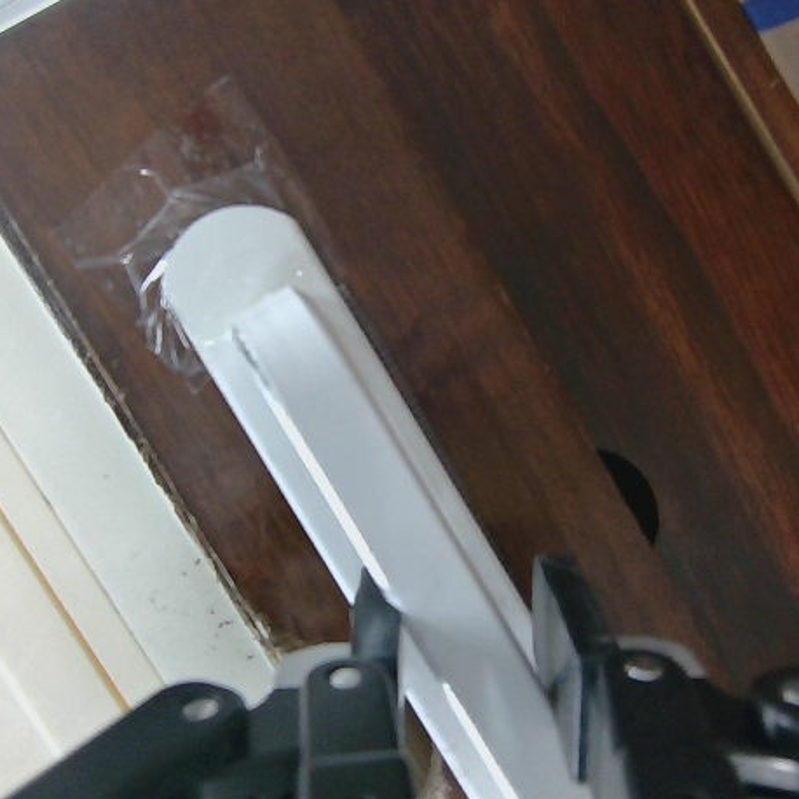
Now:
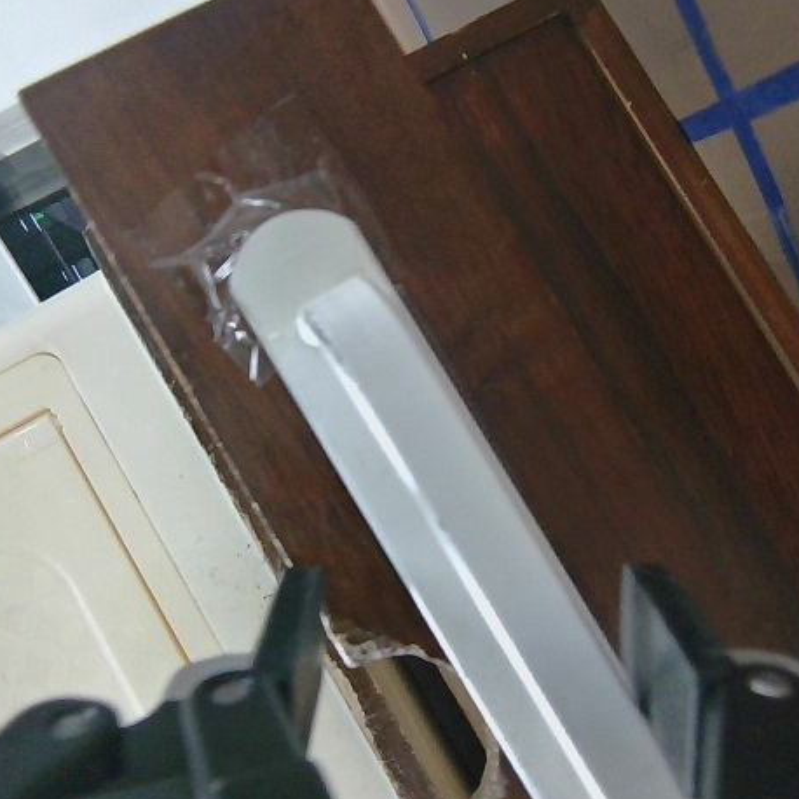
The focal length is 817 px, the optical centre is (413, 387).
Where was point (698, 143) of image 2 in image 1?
[768, 33]
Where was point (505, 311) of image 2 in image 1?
moved
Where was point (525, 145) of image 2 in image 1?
[545, 34]
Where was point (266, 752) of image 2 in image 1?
on the gripper
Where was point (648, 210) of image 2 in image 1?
[701, 121]
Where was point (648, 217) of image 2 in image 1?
[701, 130]
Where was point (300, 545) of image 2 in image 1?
moved
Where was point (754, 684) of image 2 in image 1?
on the gripper
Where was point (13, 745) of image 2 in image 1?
on the gripper
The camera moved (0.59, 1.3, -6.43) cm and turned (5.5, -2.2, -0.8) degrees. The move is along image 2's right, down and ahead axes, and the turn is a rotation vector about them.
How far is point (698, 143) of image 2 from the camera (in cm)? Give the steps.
Match in image 1: (768, 33)
Lens distortion: small
Corrected for the turn = (768, 33) rotated by (-5.5, 2.2, 0.8) degrees = (797, 123)
Disparity in x = 797 − 698 = 99 px
Pixels from centre = 797 − 413 = 384 px
Depth = (focal length × move right − pixels from centre × move ahead) ÷ disparity = (817 × 0.59 − 384 × (-6.43)) ÷ 99 = (482.03 − (-2469.12)) ÷ 99 = 2951.15 ÷ 99 = 29.8 cm
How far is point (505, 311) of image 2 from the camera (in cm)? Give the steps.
Match in image 1: it moved, so can't triangulate
Depth ≈ 19.3 cm
